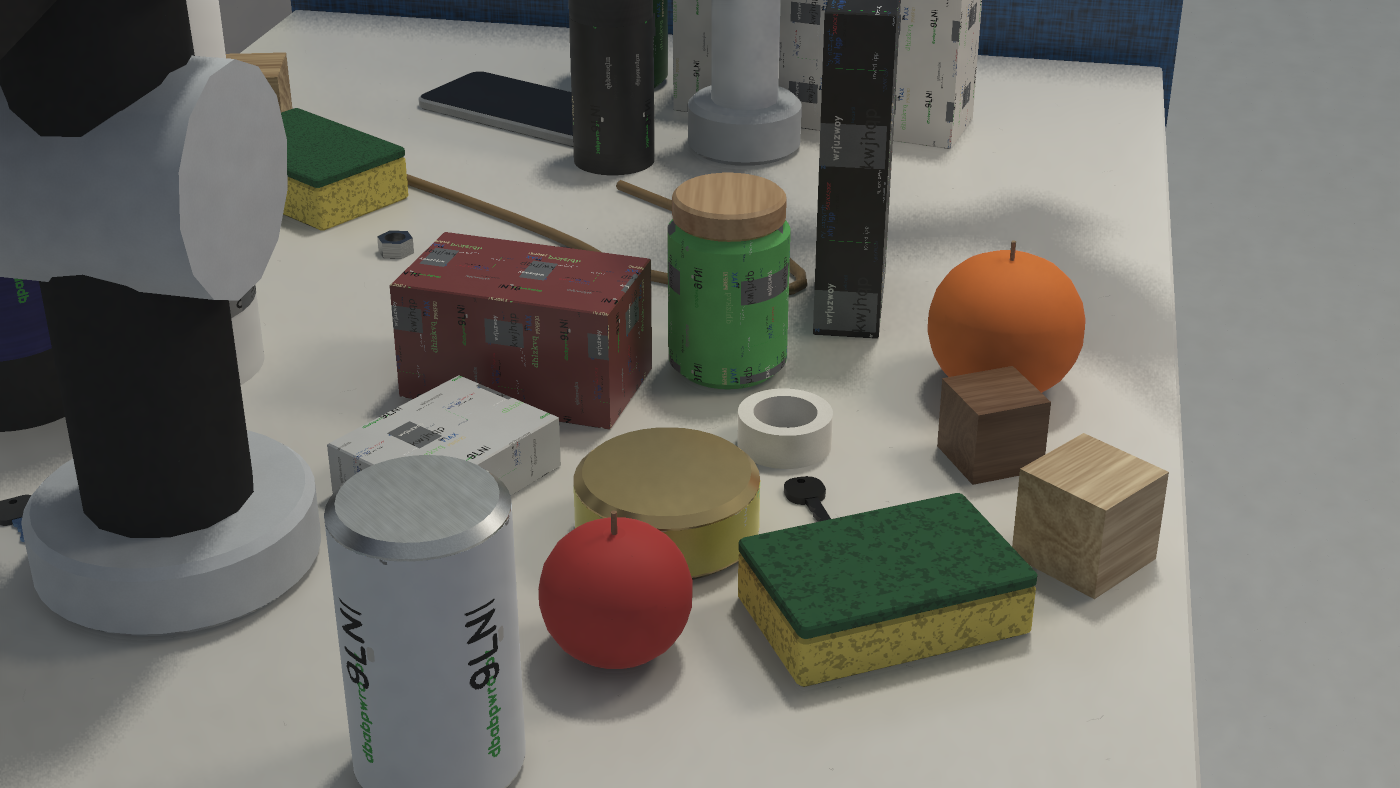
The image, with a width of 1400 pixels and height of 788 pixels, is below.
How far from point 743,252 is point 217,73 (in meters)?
0.308

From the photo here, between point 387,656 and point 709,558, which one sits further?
point 709,558

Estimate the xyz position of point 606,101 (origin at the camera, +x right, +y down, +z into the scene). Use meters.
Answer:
(-0.061, -0.192, 1.201)

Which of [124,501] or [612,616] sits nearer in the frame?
[612,616]

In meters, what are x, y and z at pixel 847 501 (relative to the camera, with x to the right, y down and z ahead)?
(0.070, 0.051, 0.874)

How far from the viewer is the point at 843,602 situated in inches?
29.51

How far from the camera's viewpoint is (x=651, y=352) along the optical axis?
3.225 ft

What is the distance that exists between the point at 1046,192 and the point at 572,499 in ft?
1.553

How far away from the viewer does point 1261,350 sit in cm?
286.3

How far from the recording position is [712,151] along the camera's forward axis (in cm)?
124.1

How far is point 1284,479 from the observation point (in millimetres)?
2530

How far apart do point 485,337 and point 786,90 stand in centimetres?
42.3

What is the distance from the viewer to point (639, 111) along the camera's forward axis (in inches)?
47.72

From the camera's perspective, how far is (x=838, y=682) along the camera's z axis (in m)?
0.754

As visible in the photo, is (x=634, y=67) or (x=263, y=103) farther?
(x=634, y=67)

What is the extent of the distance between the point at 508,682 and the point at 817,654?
13.7 centimetres

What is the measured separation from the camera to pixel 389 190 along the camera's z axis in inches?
46.28
